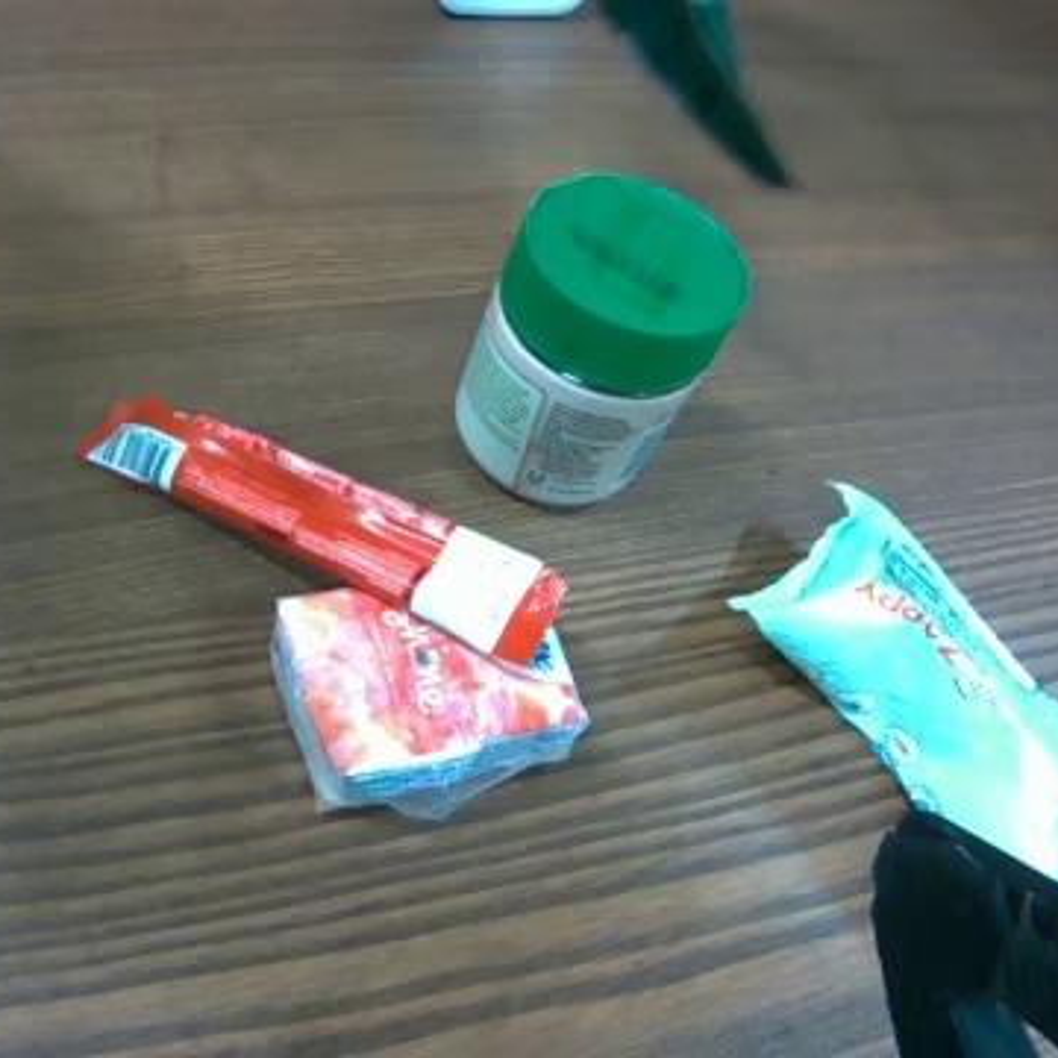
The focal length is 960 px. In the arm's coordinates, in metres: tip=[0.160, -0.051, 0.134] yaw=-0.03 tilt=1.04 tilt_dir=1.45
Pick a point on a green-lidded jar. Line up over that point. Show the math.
Green-lidded jar: at (624, 292)
Where the gripper would land: (274, 1026)
Error right in the image ~ 0.075 m
Error up in the image ~ 0.168 m
Image right, in the arm's axes = (cos(yaw), sin(yaw)) = (cos(-0.03), sin(-0.03)) = (1.000, -0.030)
Image up, in the arm's axes = (-sin(yaw), cos(yaw)) = (0.030, 1.000)
Move = error right * image right + error up * image up = 0.075 * (1.000, -0.030) + 0.168 * (0.030, 1.000) = (0.080, 0.166) m
Goal = tip + move = (0.160, -0.051) + (0.080, 0.166) = (0.240, 0.115) m
Distance to move = sqrt(0.080**2 + 0.166**2) = 0.184 m
Lined up before the move (within 0.02 m)? 0.184 >= 0.02, so no
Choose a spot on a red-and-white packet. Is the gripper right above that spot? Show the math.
Red-and-white packet: at (433, 568)
Where the gripper would land: (274, 1026)
Error right in the image ~ 0.031 m
Error up in the image ~ 0.105 m
Image right, in the arm's axes = (cos(yaw), sin(yaw)) = (cos(-0.03), sin(-0.03)) = (1.000, -0.030)
Image up, in the arm's axes = (-sin(yaw), cos(yaw)) = (0.030, 1.000)
Move = error right * image right + error up * image up = 0.031 * (1.000, -0.030) + 0.105 * (0.030, 1.000) = (0.034, 0.104) m
Goal = tip + move = (0.160, -0.051) + (0.034, 0.104) = (0.194, 0.053) m
Distance to move = sqrt(0.034**2 + 0.104**2) = 0.109 m
Lined up (within 0.02 m)? 0.109 >= 0.02, so no
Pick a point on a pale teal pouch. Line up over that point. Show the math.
Pale teal pouch: at (994, 759)
Where the gripper would land: (274, 1026)
Error right in the image ~ 0.199 m
Error up in the image ~ 0.071 m
Image right, in the arm's axes = (cos(yaw), sin(yaw)) = (cos(-0.03), sin(-0.03)) = (1.000, -0.030)
Image up, in the arm's axes = (-sin(yaw), cos(yaw)) = (0.030, 1.000)
Move = error right * image right + error up * image up = 0.199 * (1.000, -0.030) + 0.071 * (0.030, 1.000) = (0.201, 0.065) m
Goal = tip + move = (0.160, -0.051) + (0.201, 0.065) = (0.361, 0.014) m
Distance to move = sqrt(0.201**2 + 0.065**2) = 0.211 m
Lined up before the move (within 0.02 m)? 0.211 >= 0.02, so no
